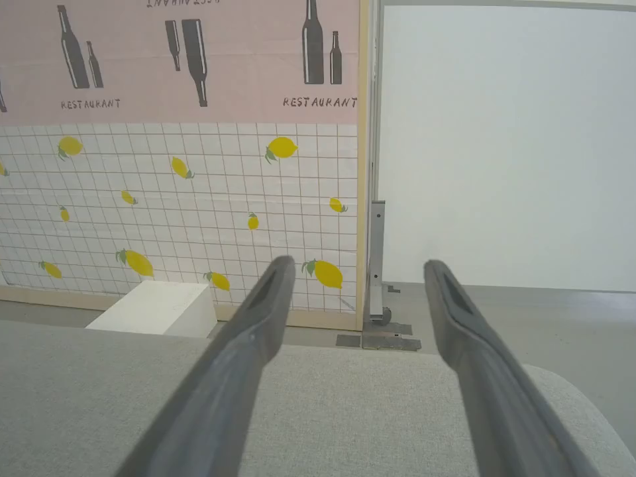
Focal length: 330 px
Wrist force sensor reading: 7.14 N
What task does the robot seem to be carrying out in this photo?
No clear task is under way, as the open gripper is simply facing across a bare grey surface.
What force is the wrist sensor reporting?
7.14 N
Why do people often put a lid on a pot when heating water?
A lid traps heat and steam, so the water boils sooner.
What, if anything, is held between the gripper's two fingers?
Nothing is held between the fingers.
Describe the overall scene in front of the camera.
Two dark gripper fingers reach over an empty grey surface with a rounded corner. Behind it on the left is a panel with printed bottles and lemons, with a white box-like object in front of it. On the right is a large plain white board, with a grey floor below.
In terms of distance from the camera, by what margin does the point at column 489, row 256 exceed the point at column 204, row 83 in cm? Round it.
The point at column 489, row 256 is farther by 22 cm.
The white block at column 155, row 307 is further than the point at column 190, row 44 by how much in cm? Round it.
It's 19 cm deeper.
Which is nearer to the camera, would you say: the point at column 198, row 397 or the lemon-patterned tile panel at column 142, row 212?
The point at column 198, row 397, I think.
I'm wondering how far the lemon-patterned tile panel at column 142, row 212 is from the wheeled whiteboard at column 560, row 146. Measure in cm. Round it.
Roughly 121 cm in a straight line.
